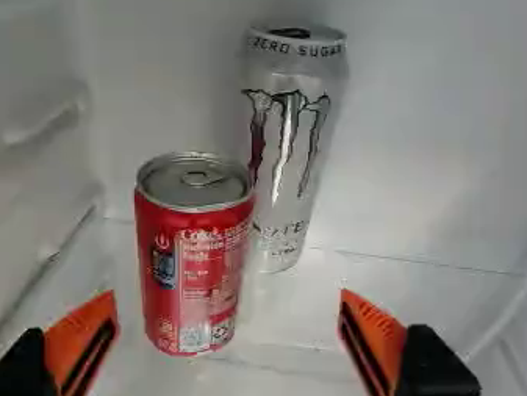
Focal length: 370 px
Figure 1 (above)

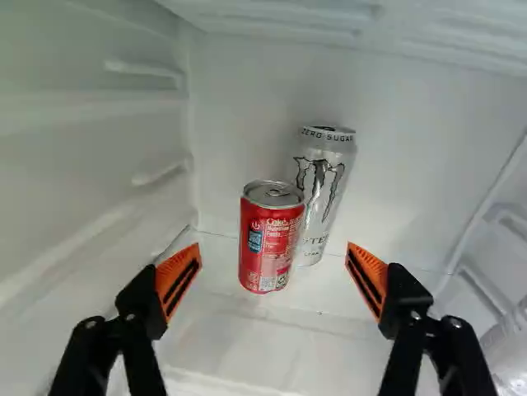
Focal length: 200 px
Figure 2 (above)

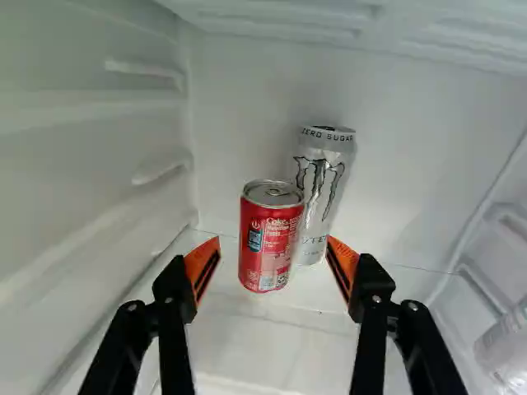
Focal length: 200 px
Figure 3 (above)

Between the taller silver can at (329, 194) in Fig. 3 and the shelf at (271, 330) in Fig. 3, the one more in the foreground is the taller silver can.
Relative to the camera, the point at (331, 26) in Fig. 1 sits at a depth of 24.5 centimetres.
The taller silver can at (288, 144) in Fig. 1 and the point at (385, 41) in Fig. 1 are 9.9 centimetres apart.
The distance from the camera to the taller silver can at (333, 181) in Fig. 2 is 17.7 centimetres.
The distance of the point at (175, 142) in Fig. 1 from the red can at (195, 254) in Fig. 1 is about 14.7 centimetres.
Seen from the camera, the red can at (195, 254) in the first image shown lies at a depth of 16.0 centimetres.
